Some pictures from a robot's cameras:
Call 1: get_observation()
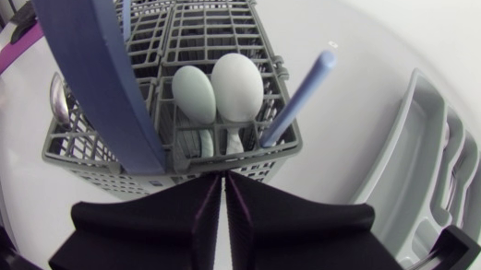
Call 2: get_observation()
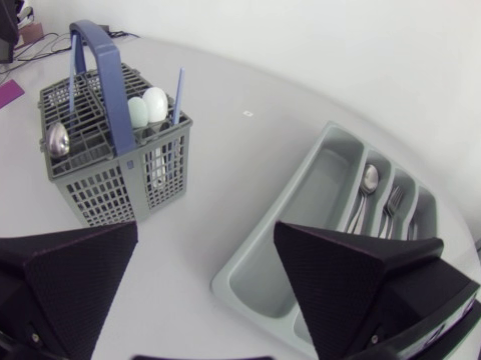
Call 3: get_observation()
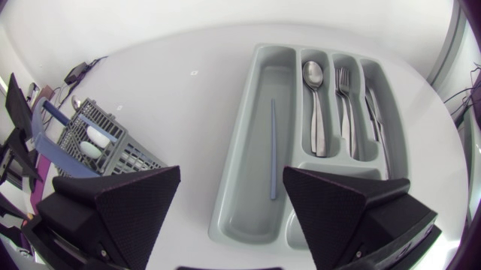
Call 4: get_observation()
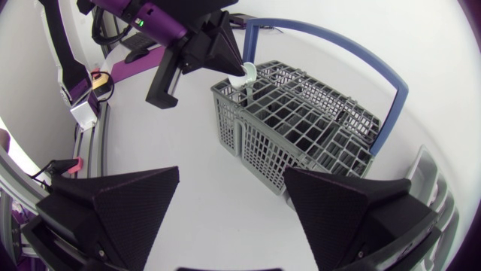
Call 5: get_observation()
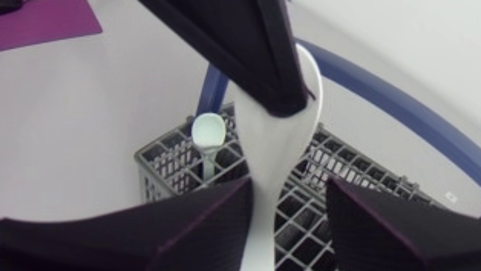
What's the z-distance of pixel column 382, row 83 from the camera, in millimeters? 175
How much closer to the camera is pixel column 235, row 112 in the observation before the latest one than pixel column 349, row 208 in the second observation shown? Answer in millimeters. 67
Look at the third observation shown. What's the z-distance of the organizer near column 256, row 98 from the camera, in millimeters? 305
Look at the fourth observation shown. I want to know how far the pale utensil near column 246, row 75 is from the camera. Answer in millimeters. 224
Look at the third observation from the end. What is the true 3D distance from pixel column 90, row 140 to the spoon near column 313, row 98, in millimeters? 376
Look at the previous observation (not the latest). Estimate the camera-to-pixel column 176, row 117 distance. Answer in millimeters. 370
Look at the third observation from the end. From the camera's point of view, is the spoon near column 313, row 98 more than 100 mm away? yes
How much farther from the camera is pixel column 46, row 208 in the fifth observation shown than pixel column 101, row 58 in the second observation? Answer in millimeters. 198
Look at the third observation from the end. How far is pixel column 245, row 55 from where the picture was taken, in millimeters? 407
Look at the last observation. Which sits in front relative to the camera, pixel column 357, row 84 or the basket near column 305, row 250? pixel column 357, row 84
